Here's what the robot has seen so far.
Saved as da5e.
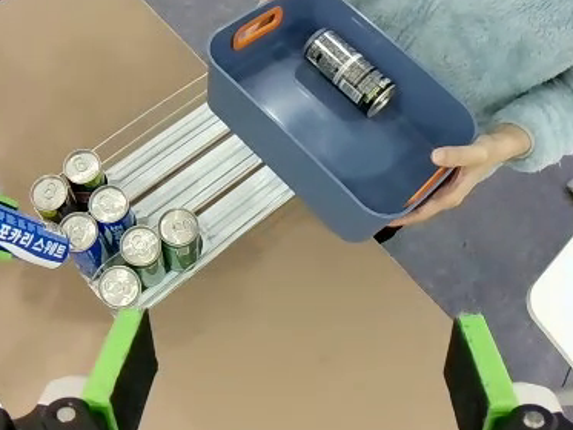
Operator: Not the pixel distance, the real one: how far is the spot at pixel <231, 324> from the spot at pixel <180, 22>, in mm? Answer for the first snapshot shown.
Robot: Approx. 1572 mm
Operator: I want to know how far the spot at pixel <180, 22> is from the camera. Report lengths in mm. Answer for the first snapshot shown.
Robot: Approx. 2024 mm
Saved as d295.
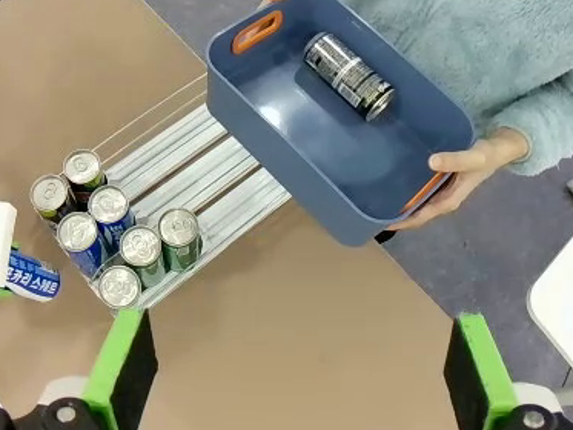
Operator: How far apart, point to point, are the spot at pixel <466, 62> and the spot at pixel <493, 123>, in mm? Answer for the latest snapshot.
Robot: Approx. 92 mm
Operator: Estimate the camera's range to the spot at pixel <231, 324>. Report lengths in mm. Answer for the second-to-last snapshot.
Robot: Approx. 780 mm
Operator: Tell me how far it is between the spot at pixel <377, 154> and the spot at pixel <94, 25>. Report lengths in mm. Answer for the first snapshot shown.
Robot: Approx. 589 mm
